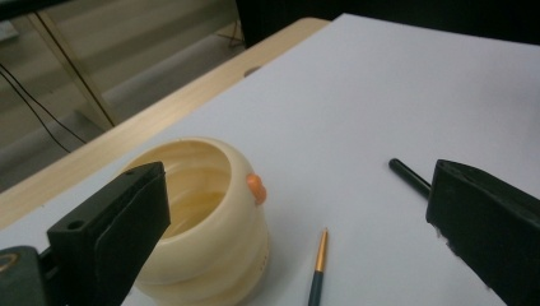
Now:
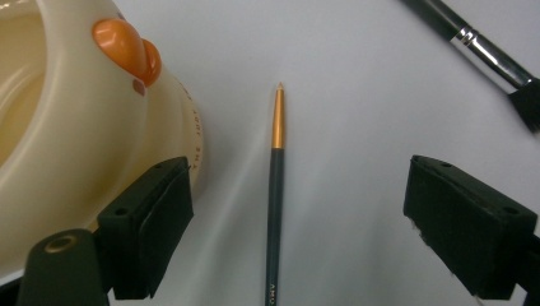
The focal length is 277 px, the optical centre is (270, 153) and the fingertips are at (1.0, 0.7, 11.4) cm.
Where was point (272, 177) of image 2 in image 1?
[312, 292]
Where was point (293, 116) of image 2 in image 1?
[332, 250]
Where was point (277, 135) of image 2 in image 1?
[319, 261]
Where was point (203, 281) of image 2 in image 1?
out of view
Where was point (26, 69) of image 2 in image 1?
[188, 191]
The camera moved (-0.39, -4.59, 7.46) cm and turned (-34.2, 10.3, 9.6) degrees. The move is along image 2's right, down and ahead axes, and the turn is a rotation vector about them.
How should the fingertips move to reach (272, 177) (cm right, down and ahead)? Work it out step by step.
In image 1: (312, 292)
Lens distortion: small
Without the rotation = (312, 292) rotated by (34.2, -10.3, -9.6) degrees = (266, 112)
Shift in y = 112 − 177 = -65 px
Pixels from centre = 112 − 153 = -41 px
Depth = (focal length × move down − pixels from centre × move ahead) / shift = (277 × (-4.59) − (-41) × 7.46) / (-65) = (-1271.43 − (-305.86)) / (-65) = -965.57 / (-65) = 14.9 cm
Right of the camera = (x − centre x) × depth / focal length = (272 − 270) × 14.9 / 277 = 0.1 cm
Down from the camera = (y − centre y) × depth / focal length = (177 − 153) × 14.9 / 277 = 1.3 cm
From the fingertips = (right, down, depth) − fingertips = (0.1, 1.3, 14.9) − (1.0, 0.7, 11.4) = (-0.9, 0.6, 3.5) cm
If I closed now, would that point be between the fingertips? no
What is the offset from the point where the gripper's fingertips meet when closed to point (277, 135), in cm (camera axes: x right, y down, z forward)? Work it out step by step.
In image 1: (319, 261)
Lens distortion: small
Without the rotation = (319, 261) rotated by (34.2, -10.3, -9.6) degrees = (269, 85)
Shift in y = 85 − 135 = -50 px
Pixels from centre = 85 − 153 = -68 px
Depth = (focal length × move down − pixels from centre × move ahead) / shift = (277 × (-4.59) − (-68) × 7.46) / (-50) = (-1271.43 − (-507.28)) / (-50) = -764.15 / (-50) = 15.3 cm
Right of the camera = (x − centre x) × depth / focal length = (277 − 270) × 15.3 / 277 = 0.4 cm
Down from the camera = (y − centre y) × depth / focal length = (135 − 153) × 15.3 / 277 = -1.0 cm
From the fingertips = (right, down, depth) − fingertips = (0.4, -1.0, 15.3) − (1.0, 0.7, 11.4) = (-0.6, -1.7, 3.9) cm
If I closed now, would that point be between the fingertips? no
